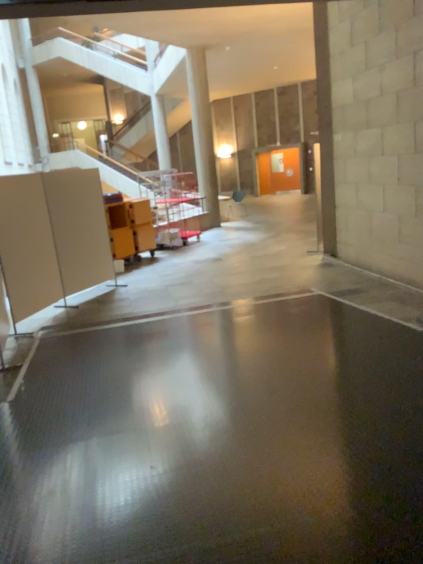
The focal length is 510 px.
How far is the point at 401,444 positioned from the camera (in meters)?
2.69

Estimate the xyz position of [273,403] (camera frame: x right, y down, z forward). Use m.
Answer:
(0.41, 0.80, 3.40)

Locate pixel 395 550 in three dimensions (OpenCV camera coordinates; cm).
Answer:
(70, 102, 195)

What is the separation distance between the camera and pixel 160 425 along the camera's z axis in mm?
3273

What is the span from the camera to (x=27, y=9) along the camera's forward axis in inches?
144

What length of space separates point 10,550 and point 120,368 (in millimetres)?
2285

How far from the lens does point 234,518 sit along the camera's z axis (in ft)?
7.34

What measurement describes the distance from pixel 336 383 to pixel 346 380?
0.07 meters

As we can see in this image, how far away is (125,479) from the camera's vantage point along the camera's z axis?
268 centimetres

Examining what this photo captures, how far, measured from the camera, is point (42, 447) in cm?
314

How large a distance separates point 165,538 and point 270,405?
1371 mm

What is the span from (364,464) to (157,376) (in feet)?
6.60

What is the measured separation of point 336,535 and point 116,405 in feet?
6.60

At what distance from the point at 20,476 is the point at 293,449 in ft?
4.95

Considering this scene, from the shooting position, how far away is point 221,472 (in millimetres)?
2631

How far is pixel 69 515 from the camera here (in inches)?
94.8

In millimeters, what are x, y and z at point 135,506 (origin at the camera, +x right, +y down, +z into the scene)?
(-360, 1064, 2420)

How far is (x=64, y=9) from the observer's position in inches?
145
